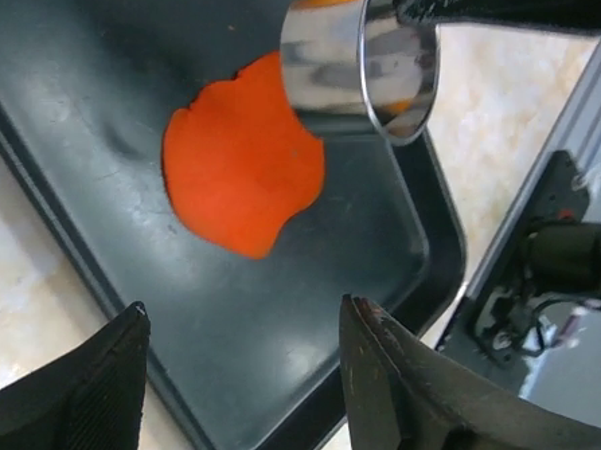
Prompt: does the gripper need to shift left to line up with the black tray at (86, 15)
Return a boolean.
Response: true

Prompt: How far is the orange dough at (241, 149) from the end of the gripper fingers?
Response: roughly 7 in

Prompt: Please report the distance between the lens and the black tray.
Response: roughly 11 in

